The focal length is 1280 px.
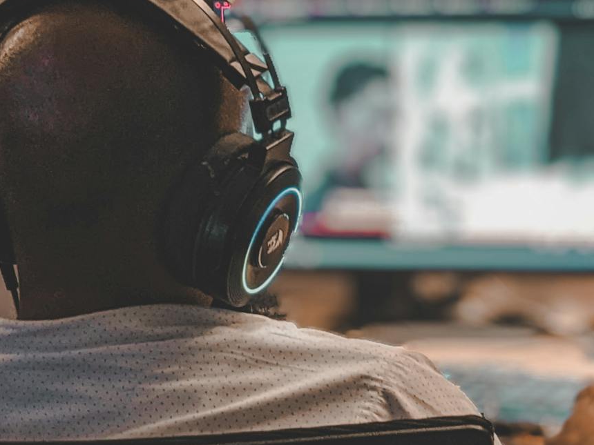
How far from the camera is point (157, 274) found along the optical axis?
92cm

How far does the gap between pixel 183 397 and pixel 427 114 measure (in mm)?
1118

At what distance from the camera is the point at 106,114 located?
886 millimetres

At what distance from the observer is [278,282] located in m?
2.12

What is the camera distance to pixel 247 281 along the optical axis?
3.06 feet

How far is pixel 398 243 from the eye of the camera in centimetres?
195

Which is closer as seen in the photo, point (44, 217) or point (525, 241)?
point (44, 217)

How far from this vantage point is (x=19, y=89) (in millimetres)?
916

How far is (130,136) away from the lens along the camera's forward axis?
2.91ft

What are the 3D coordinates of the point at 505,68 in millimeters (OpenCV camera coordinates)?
(308, -228, 1879)

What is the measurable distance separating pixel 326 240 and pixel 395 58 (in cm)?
30

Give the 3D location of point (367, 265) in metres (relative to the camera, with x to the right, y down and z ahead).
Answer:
(0.11, 0.07, 1.96)

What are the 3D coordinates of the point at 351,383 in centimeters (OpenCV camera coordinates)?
(4, 11, 84)

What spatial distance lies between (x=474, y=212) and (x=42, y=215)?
1092 millimetres

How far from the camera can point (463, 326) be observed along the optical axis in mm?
1925

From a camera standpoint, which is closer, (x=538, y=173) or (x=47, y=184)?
(x=47, y=184)

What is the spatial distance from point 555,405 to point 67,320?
2.38ft

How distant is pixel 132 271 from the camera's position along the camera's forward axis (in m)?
0.92

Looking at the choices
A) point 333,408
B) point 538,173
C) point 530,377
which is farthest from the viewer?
point 538,173

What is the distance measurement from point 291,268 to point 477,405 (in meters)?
0.63

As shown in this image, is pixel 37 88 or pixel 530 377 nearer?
pixel 37 88

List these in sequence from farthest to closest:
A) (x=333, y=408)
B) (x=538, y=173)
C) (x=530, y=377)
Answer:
(x=538, y=173), (x=530, y=377), (x=333, y=408)

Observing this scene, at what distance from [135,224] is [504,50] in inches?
42.8
